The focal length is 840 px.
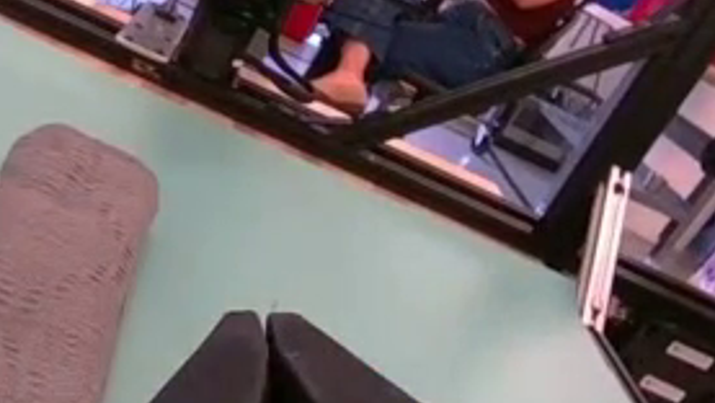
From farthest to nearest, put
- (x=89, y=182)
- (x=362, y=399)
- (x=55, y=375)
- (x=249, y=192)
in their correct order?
(x=249, y=192) → (x=89, y=182) → (x=55, y=375) → (x=362, y=399)

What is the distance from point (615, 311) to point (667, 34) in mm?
258

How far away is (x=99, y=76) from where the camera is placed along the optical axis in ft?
2.179

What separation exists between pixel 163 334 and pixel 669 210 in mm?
3600

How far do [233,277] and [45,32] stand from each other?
0.334 m

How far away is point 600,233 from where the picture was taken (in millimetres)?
779

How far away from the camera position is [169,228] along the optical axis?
1.640 ft

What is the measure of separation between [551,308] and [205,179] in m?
0.306

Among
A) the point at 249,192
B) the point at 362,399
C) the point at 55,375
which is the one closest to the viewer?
the point at 362,399

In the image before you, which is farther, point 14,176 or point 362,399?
point 14,176

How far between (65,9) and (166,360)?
1.459 ft

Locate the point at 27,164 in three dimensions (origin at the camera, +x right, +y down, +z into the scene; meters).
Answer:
(-0.160, -0.018, 0.386)

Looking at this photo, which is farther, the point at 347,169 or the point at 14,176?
the point at 347,169

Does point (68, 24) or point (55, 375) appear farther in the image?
point (68, 24)

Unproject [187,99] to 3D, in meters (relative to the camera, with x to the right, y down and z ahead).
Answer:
(-0.148, -0.088, 0.713)

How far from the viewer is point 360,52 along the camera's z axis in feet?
8.362

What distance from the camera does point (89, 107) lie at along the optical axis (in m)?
0.594

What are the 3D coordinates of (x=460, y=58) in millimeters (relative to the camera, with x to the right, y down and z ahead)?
(283, -416, 2544)

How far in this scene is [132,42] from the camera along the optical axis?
0.705 metres

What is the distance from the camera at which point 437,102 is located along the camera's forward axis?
75.7 cm

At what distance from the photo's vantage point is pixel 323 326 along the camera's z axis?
0.494 metres

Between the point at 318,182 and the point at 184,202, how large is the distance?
18.3 centimetres

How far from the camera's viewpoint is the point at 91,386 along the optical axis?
30.0 centimetres
